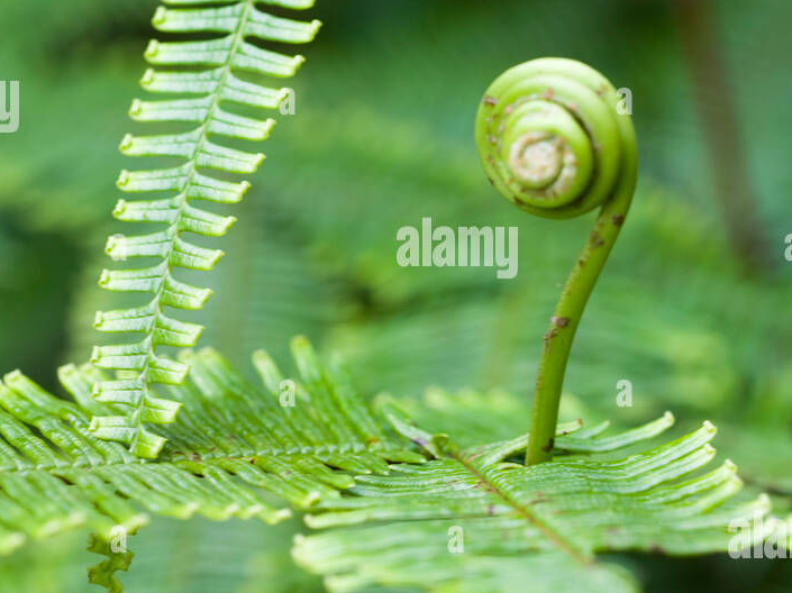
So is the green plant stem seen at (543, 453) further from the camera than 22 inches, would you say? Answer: No
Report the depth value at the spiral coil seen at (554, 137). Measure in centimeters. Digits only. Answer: 24.9
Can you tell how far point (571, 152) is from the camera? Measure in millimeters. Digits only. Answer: 249
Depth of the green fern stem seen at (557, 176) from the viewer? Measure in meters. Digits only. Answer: 0.251
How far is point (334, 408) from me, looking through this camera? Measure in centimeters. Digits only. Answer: 28.7
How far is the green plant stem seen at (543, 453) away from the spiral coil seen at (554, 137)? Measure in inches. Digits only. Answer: 1.9
